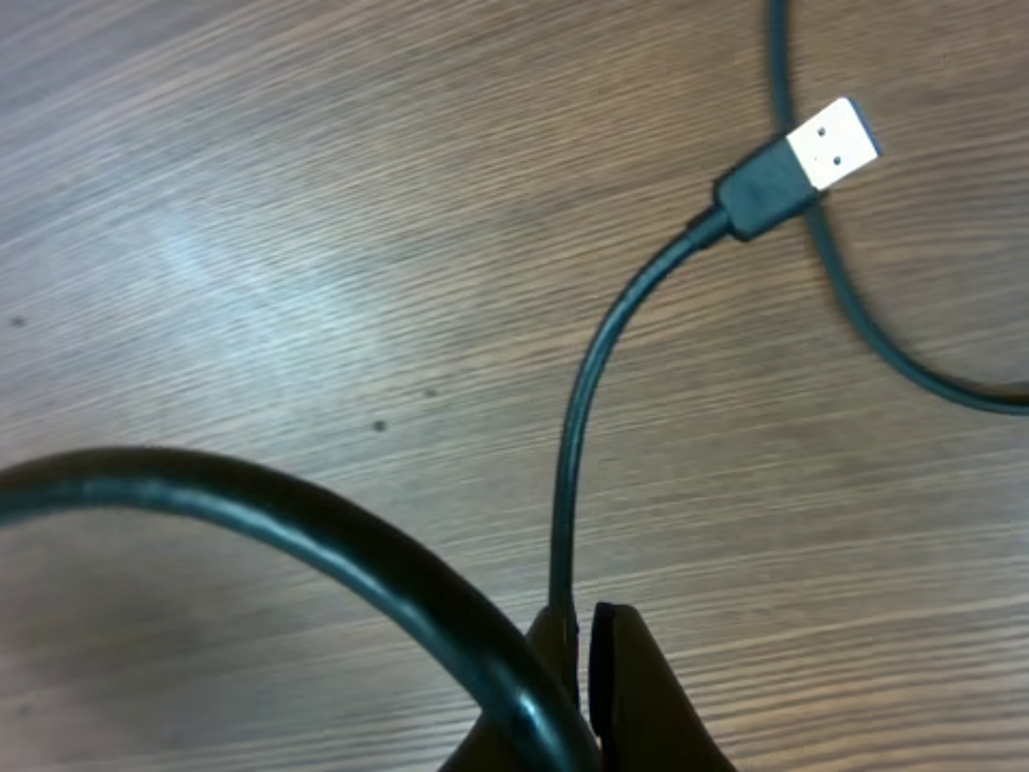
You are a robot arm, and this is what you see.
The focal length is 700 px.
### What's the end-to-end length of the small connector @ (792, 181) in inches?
1.1

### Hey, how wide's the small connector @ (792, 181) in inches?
0.5

